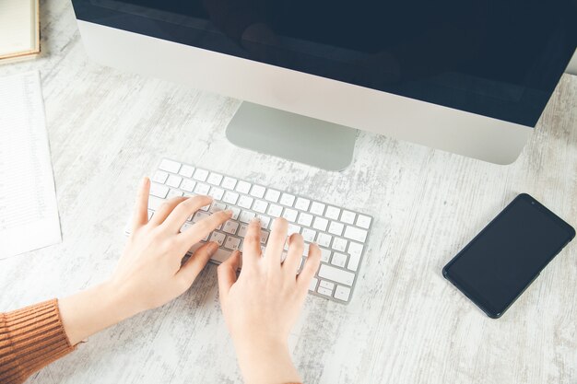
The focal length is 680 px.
the smartphone width: 0.085 meters.
bigger in real life the smartphone or the keyboard key near <336, 274>: The smartphone.
length estimate for the white wireless keyboard: 0.273 meters.
